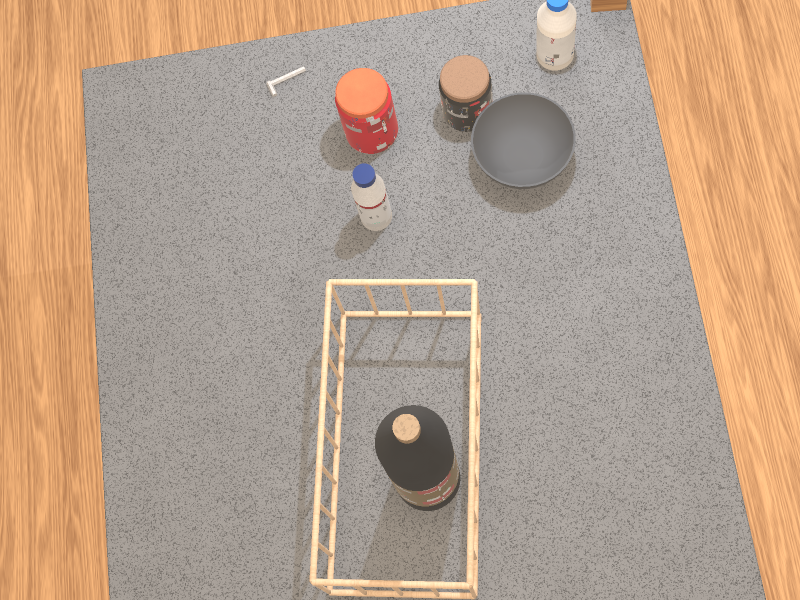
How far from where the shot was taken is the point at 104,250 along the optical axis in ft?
5.880

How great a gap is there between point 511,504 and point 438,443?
0.878 feet

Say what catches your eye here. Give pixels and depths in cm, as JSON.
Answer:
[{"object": "bottle", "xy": [556, 34], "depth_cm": 171.8}]

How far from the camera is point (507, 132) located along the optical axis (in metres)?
1.781

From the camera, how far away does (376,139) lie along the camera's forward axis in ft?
5.748

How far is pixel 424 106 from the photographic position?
71.50 inches

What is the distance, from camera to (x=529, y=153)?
1771 millimetres

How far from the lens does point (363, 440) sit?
166.3 centimetres

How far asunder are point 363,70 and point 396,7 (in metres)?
1.291

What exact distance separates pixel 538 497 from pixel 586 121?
55.5 centimetres

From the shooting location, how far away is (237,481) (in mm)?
1662

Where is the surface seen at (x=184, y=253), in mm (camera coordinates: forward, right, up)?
(1778, -314, 68)

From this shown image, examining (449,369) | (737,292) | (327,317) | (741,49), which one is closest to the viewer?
(327,317)

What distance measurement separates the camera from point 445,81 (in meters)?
1.709

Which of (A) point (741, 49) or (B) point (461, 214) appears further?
(A) point (741, 49)

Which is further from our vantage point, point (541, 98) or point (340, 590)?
point (541, 98)

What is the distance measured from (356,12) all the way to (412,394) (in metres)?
1.512

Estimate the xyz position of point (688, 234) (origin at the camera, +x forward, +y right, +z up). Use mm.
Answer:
(2678, 632, 144)
